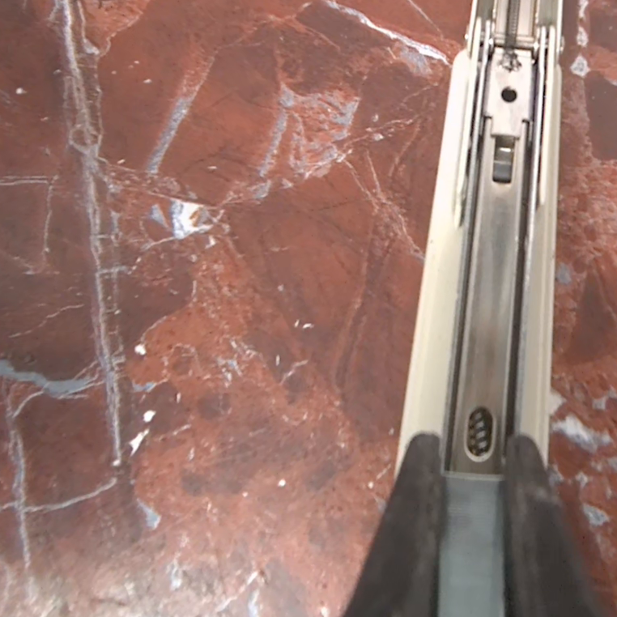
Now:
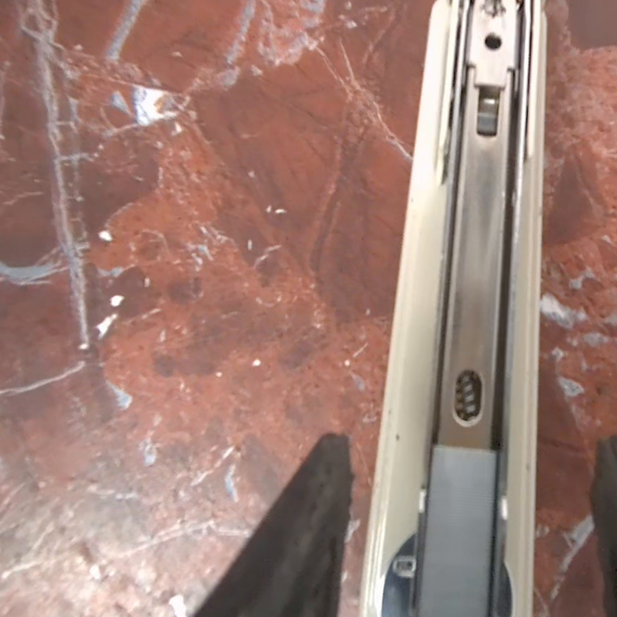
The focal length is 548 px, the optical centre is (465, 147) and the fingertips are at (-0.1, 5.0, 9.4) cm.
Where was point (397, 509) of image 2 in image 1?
out of view
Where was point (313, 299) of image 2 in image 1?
[338, 418]
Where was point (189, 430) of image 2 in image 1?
[215, 552]
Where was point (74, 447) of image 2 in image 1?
[104, 568]
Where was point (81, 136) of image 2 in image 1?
[120, 249]
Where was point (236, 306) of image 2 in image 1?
[263, 423]
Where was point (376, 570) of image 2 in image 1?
out of view
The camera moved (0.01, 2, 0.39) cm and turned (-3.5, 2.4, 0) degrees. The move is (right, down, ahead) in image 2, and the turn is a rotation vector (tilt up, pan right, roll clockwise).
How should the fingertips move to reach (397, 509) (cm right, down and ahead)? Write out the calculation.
In image 1: out of view, so can't triangulate
Depth ≈ 10.3 cm
Right of the camera ≈ -1.3 cm
Down from the camera ≈ 6.4 cm
From the fingertips = (right, down, depth) − fingertips = (-1.3, 6.4, 10.3) − (-0.1, 5.0, 9.4) = (-1.2, 1.4, 0.9) cm
If I closed now, would that point be between the fingertips? maybe
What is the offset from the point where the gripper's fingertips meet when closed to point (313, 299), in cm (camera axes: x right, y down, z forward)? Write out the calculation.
In image 1: (338, 418)
Lens distortion: small, but non-square pixels can throw off triangulation
Depth ≈ 13.6 cm
Right of the camera ≈ -3.7 cm
Down from the camera ≈ 3.5 cm
From the fingertips = (right, down, depth) − fingertips = (-3.7, 3.5, 13.6) − (-0.1, 5.0, 9.4) = (-3.6, -1.5, 4.2) cm
If I closed now, would that point be between the fingertips? no
